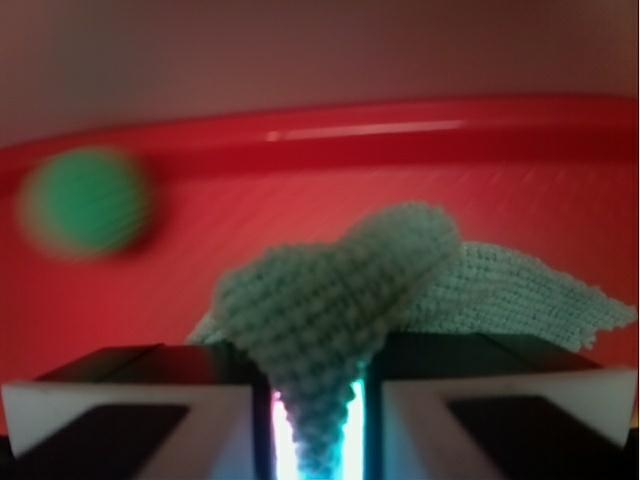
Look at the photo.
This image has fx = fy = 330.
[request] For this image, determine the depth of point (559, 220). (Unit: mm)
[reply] around 103 mm
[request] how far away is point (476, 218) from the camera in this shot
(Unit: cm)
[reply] around 10.8 cm
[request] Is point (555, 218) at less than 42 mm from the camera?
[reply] no
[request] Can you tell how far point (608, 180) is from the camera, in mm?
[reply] around 100 mm
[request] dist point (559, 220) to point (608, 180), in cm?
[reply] around 2.2 cm
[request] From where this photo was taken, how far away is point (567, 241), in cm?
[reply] around 10.2 cm
